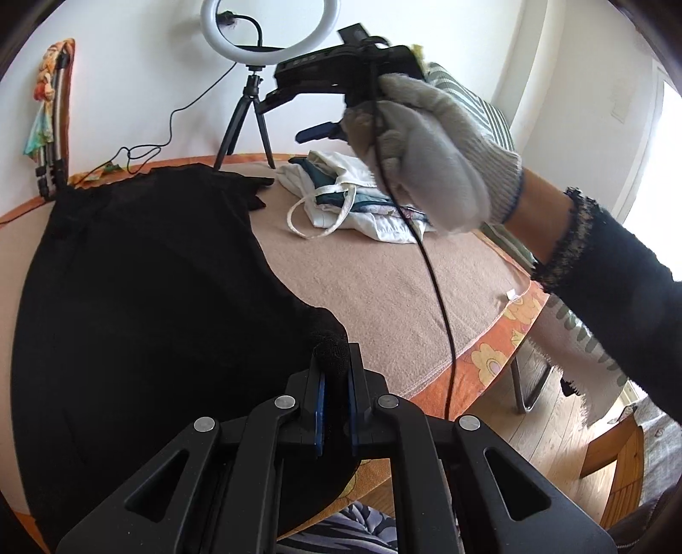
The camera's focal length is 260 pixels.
From where the camera sits, does the surface at [342, 206] lie nearer than the black garment @ [141, 298]? Write 1 for yes and 0 for no.

0

Need depth of the surface at [269, 187] from the camera. Answer in centimeters. Just the number.

42.3

At what distance from the camera does the surface at [374, 353] appear? Answer in centimeters. Just the number.

22.4

Which sits in front relative to the camera, the surface at [259, 294] or the surface at [285, 223]?

surface at [259, 294]

